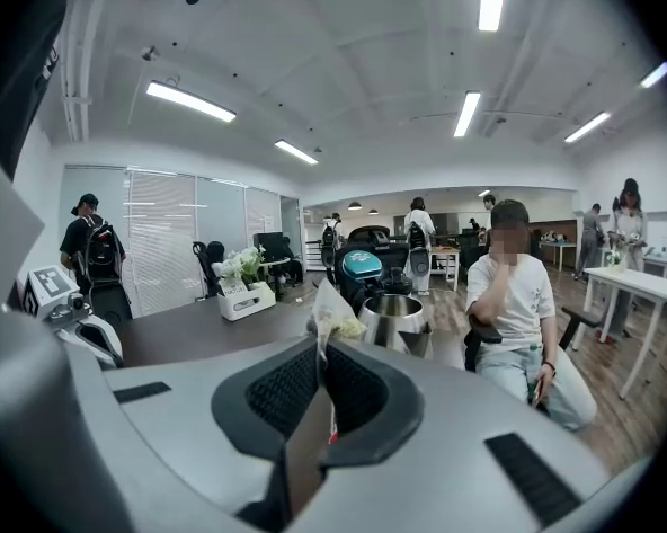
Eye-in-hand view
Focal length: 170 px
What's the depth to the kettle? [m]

In this image, the depth of the kettle is roughly 0.23m.

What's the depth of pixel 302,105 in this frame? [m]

The camera sees pixel 302,105 at a depth of 2.46m.

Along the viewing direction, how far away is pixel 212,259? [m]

In this image, the depth of pixel 212,259 is roughly 1.78m.

